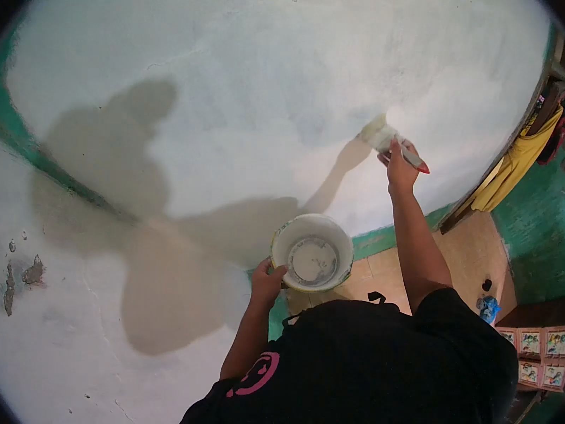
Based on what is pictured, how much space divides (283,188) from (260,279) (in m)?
0.270

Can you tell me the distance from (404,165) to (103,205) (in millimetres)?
708

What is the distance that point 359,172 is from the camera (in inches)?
24.58

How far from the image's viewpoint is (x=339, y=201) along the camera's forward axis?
781mm

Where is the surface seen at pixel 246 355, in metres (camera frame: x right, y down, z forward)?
(-0.078, 0.308, 0.390)

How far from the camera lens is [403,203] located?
381 mm

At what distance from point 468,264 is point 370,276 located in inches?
49.01

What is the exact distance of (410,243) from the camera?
0.358 meters

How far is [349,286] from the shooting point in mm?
1947

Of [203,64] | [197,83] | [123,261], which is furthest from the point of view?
[123,261]

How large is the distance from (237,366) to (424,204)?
1.370 meters

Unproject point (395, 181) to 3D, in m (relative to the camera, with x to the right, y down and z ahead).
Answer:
(0.224, -0.062, 0.390)

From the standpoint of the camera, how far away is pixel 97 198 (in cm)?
40.7

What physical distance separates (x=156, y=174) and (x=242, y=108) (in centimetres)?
24.3

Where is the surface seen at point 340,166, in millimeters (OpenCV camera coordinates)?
(161, -126, 581)

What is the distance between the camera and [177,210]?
1.802 ft

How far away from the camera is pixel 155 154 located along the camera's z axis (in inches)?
14.64

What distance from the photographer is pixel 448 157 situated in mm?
711

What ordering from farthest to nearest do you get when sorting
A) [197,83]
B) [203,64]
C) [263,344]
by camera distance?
[263,344] > [197,83] > [203,64]

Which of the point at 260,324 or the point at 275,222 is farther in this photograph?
the point at 275,222

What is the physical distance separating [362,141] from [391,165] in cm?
13.0
